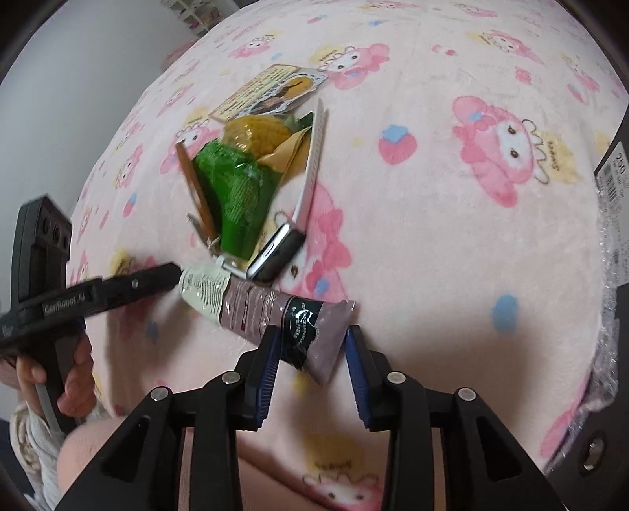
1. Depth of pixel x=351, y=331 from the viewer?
106mm.
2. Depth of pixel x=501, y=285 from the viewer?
91mm.
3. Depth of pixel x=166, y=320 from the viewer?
171mm.
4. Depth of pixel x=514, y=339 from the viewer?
82mm.
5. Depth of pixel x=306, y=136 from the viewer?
160mm.
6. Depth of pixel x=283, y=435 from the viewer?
123mm.
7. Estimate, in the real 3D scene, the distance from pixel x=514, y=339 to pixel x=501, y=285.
28mm.
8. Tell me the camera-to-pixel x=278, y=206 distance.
158mm.
